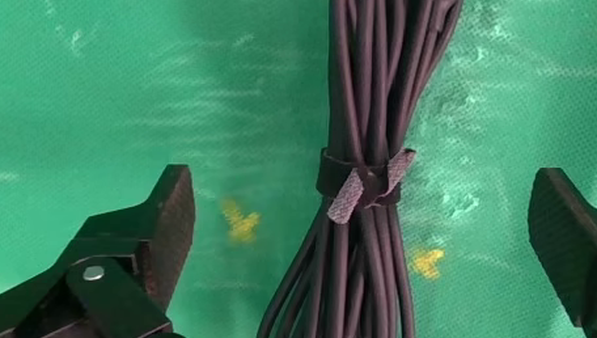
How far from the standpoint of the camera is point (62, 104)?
0.185 metres

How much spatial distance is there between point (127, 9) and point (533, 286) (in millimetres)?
161

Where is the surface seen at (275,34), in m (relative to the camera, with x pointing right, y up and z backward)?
(-0.007, 0.041, -0.175)

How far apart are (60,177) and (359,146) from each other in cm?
10.3

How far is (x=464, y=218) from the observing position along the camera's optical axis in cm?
18.8

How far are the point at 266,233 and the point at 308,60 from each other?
0.196 feet

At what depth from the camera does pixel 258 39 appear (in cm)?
17.6

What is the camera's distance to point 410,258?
0.634ft

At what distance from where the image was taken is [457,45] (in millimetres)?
171

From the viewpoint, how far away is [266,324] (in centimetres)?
18.4

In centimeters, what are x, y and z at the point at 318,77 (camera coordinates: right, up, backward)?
(0.7, 2.9, -17.8)

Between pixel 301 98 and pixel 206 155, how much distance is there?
0.119 feet

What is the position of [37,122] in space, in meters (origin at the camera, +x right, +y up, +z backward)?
(-0.084, 0.015, -0.188)

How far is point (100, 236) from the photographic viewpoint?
126mm

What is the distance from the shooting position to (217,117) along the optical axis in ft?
0.602

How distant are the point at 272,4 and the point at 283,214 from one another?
0.068m

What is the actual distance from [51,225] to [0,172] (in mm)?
24

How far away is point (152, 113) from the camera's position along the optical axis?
0.184m
